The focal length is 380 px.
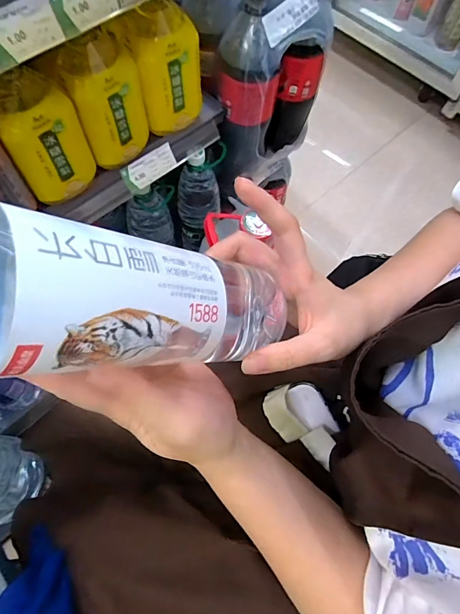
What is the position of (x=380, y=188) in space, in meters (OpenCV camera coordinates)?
(0.481, -0.378, 1.255)

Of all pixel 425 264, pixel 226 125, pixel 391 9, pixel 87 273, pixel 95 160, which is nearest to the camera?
pixel 87 273

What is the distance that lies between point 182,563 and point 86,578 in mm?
99

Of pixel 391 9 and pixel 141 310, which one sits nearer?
pixel 141 310

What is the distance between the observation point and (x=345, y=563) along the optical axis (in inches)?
9.79

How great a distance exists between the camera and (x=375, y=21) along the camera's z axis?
1327 millimetres

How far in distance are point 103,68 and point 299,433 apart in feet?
1.63

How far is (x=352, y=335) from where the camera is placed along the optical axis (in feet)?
0.79

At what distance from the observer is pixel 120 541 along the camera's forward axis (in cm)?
36.1

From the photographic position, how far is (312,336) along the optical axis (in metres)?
0.23

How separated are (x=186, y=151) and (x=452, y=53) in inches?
43.94

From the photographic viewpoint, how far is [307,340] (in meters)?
0.23

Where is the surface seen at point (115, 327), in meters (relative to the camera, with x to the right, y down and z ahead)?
(-0.044, 0.008, 0.144)

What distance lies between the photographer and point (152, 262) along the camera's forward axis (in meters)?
0.16

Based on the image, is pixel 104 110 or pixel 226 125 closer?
pixel 104 110

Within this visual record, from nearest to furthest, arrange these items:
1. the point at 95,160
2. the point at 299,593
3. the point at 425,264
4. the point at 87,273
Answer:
the point at 87,273 → the point at 299,593 → the point at 425,264 → the point at 95,160

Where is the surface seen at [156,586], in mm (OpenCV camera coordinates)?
(-67, 252, 335)

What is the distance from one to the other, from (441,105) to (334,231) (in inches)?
23.74

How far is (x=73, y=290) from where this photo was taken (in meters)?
0.13

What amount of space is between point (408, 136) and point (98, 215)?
1189mm

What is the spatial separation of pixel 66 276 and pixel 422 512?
22.3 centimetres

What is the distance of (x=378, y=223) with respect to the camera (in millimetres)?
1238

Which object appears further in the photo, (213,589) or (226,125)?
(226,125)
